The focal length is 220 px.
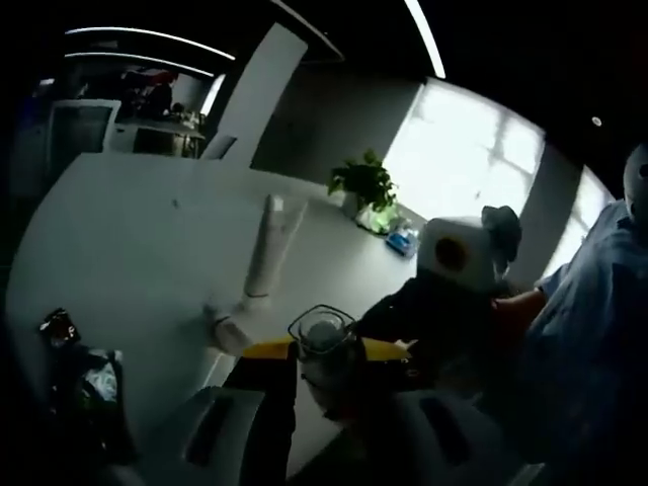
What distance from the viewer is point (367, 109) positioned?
2587mm

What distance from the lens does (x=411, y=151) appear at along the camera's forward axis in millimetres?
2359

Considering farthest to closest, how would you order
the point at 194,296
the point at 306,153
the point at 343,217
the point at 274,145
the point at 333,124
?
the point at 274,145 → the point at 306,153 → the point at 333,124 → the point at 343,217 → the point at 194,296

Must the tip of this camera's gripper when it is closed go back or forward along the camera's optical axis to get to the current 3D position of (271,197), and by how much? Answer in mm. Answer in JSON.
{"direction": "forward", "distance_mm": 107}

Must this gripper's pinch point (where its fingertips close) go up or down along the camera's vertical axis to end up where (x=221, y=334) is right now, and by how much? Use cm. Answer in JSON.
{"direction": "down", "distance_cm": 6.1}

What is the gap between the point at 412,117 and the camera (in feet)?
7.49

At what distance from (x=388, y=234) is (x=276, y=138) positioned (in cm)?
318.9

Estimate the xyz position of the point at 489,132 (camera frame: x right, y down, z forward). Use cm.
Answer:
(192.0, -132.2, 175.7)

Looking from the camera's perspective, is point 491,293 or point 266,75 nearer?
point 491,293

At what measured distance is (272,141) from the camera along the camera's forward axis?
346.8 cm

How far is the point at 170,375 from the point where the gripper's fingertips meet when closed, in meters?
0.19

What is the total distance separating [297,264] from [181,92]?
5.34 meters

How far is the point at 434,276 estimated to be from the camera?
0.504ft

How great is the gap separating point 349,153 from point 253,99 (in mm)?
1580

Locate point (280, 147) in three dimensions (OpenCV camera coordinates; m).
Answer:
(-0.814, -1.665, 3.415)

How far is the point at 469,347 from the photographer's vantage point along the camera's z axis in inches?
4.72

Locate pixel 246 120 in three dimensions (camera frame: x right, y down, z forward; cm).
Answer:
(-113.7, -171.0, 250.6)

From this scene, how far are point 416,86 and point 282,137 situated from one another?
7.680ft

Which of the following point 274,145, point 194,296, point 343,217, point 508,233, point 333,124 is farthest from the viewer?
point 274,145

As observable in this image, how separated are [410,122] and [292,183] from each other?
2.02m

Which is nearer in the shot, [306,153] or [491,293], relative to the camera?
[491,293]

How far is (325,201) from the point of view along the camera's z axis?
1217 mm

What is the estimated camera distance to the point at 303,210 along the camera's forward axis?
272 mm

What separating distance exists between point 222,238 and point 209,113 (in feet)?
10.29

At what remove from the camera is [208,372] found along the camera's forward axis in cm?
15.5

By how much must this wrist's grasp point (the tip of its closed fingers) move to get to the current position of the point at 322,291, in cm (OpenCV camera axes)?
(-0.9, 4.7, 31.1)

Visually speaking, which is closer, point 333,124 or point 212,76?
point 333,124
